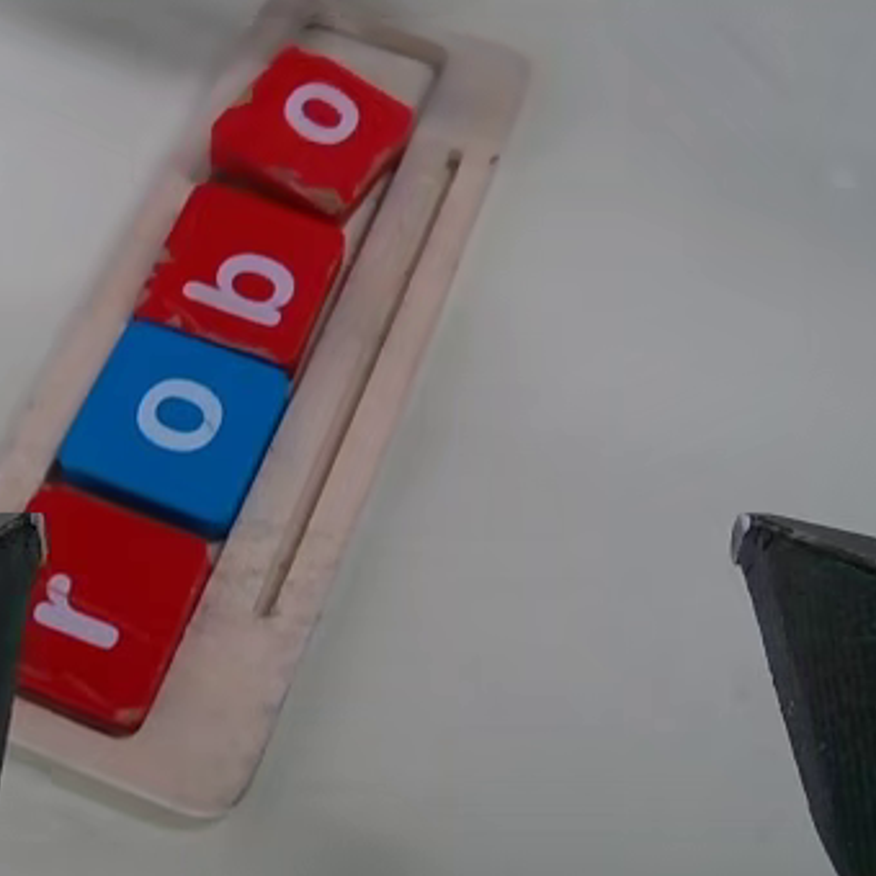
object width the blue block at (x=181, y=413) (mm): 31
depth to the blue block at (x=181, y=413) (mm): 168
